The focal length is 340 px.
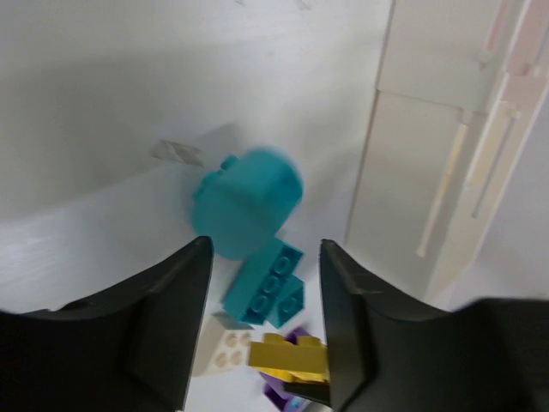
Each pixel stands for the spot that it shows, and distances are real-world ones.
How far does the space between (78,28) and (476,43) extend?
0.227 meters

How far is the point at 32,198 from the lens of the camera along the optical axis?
0.455ft

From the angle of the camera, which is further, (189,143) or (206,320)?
(206,320)

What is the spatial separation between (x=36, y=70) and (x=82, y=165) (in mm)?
40

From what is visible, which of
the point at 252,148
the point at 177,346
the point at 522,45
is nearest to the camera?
the point at 177,346

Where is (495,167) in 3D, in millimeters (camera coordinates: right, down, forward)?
(225, -42, 339)

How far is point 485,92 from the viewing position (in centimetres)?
21.7

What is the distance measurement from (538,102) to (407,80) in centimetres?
14.7

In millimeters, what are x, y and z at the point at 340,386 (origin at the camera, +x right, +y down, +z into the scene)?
(19, 52, 98)

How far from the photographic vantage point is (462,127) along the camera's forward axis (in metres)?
0.233

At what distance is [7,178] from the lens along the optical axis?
5.13 inches

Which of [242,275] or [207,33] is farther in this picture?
[242,275]

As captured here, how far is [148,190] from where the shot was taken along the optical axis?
0.174 m

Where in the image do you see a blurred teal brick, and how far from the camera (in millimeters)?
(247, 202), 164 millimeters

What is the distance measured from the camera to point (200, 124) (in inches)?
7.10

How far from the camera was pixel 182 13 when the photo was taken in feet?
0.501

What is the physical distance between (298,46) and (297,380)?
19.9 centimetres

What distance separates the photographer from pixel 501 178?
1.111 feet
